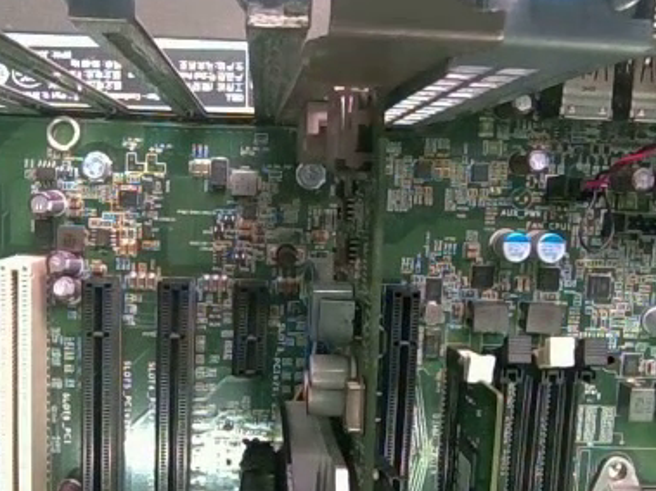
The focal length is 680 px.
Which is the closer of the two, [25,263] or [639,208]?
[25,263]

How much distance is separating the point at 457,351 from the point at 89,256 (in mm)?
104

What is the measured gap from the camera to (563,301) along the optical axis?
19.8 centimetres

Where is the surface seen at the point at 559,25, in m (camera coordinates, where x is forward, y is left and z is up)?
(0.080, -0.026, 0.025)

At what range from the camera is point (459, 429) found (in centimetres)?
18.8

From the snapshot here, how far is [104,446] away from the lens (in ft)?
0.610

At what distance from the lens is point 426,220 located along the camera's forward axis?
0.192 m

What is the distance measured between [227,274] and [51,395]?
0.197 ft

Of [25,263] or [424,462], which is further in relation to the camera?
[424,462]

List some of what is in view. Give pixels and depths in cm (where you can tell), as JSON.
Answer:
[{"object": "gpu", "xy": [315, 476]}, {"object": "green motherboard", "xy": [198, 232], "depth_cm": 18.6}]

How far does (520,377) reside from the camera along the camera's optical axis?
186 mm

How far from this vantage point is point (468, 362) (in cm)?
17.8

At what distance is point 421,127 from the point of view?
18.9 cm

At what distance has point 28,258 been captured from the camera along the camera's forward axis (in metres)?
0.176

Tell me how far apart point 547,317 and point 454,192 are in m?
0.043

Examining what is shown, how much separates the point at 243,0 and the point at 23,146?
125 millimetres

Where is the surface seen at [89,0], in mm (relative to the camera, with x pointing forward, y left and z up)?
(77, 27, 28)
